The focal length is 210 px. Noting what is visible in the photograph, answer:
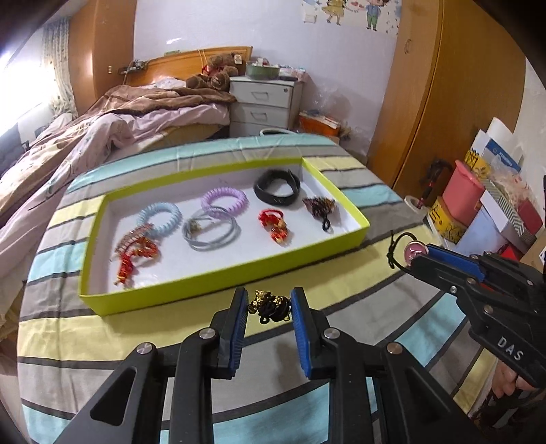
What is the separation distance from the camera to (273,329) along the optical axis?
0.506ft

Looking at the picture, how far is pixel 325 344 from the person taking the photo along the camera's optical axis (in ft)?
0.244

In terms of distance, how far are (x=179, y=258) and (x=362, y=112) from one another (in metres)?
1.684

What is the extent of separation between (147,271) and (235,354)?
0.142 metres

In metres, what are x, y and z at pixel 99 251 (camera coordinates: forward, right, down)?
(0.165, -0.179, 0.013)

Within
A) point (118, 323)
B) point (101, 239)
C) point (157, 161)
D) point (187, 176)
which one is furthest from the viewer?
point (157, 161)

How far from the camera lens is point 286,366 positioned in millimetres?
134

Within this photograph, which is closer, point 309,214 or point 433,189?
point 309,214

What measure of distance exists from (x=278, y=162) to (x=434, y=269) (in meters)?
0.234

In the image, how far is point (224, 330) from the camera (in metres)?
0.081

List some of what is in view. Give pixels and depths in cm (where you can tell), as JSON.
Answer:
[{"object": "blue coil", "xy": [159, 218], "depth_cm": 22.0}, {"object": "purple coil", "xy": [224, 200], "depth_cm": 25.1}, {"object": "black band", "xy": [277, 187]}, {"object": "pink charm", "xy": [413, 250], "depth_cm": 12.8}, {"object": "grey ring", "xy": [210, 229]}, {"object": "green tray", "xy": [218, 283], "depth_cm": 16.1}]

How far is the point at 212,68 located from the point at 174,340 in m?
1.615

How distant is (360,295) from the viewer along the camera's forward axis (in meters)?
0.181

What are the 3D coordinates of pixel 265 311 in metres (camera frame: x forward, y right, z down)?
(0.118, -0.003, 0.043)

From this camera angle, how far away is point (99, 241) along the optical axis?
0.559 ft

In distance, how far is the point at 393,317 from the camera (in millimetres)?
164

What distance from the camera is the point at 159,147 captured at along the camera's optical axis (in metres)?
0.757

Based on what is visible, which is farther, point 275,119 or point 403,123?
point 275,119
